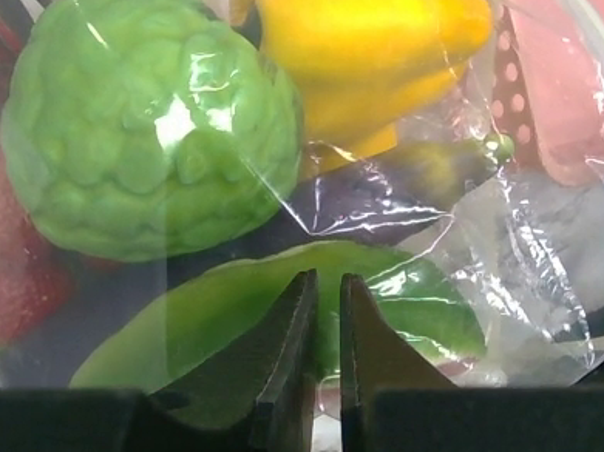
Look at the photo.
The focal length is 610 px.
[request] A cursor meant for the green knobbly fruit seen at 152,128 was placed on the yellow pepper seen at 374,16 by mistake. Which direction, as seen in this photo, corrects it: right or left?
[reply] left
[request] From the camera's viewpoint, should the green knobbly fruit seen at 152,128 be moved left or right to close the sideways gap to the yellow pepper seen at 374,16?
[reply] right
